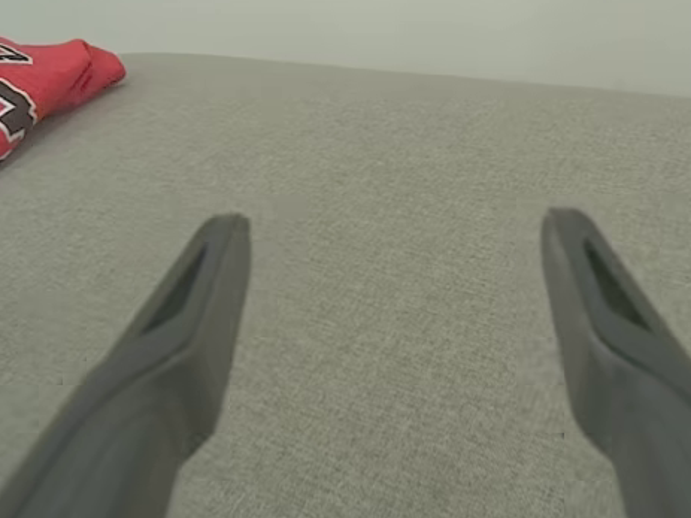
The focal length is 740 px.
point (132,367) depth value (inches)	3.2
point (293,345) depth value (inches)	9.8
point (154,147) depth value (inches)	15.5
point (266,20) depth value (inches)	26.8
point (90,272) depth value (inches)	12.1
